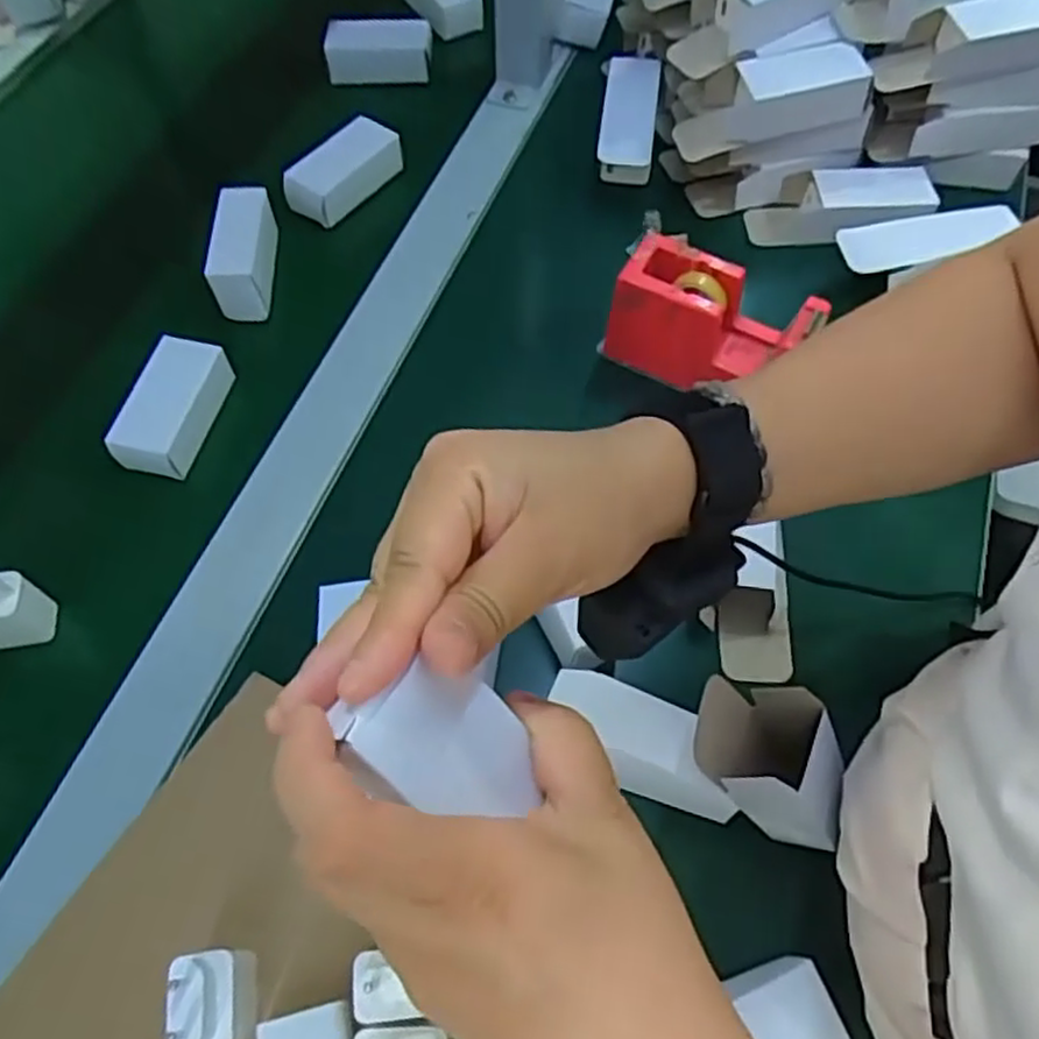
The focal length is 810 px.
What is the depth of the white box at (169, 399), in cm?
53.9
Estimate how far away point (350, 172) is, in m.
0.627
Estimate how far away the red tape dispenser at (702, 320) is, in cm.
53.7
